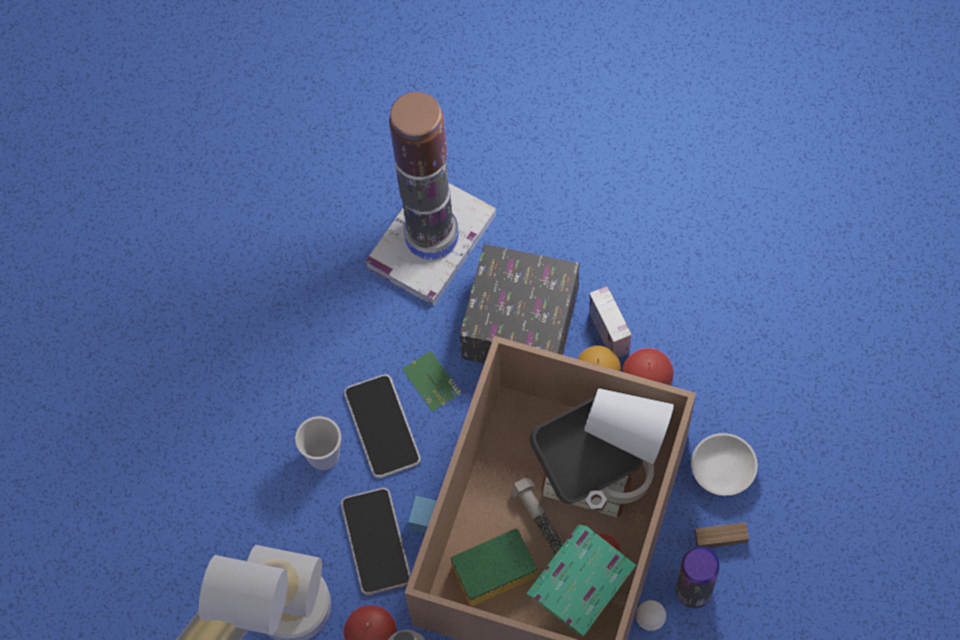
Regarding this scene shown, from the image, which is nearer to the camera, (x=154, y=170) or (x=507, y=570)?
(x=507, y=570)

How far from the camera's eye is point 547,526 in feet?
9.107

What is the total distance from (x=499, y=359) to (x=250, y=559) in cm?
47.3

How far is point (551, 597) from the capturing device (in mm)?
2648

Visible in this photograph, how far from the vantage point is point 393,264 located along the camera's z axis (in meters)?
2.960

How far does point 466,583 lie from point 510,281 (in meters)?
0.461

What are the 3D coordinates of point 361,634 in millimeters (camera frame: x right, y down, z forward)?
(-167, 442, 2677)

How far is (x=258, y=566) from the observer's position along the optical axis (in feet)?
7.905

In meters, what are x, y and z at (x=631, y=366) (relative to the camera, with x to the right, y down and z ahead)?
(0.225, 0.069, 2.835)

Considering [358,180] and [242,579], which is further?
[358,180]

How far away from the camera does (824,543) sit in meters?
2.779

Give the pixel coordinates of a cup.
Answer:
(629,422)

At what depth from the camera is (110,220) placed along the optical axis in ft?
9.955

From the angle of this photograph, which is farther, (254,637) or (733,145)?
(733,145)

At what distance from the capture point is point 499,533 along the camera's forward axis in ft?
9.181

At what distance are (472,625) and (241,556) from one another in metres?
0.385

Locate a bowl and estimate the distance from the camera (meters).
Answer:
[724,464], 2.829 meters

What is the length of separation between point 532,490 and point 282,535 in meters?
0.375

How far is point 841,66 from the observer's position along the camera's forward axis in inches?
122.27
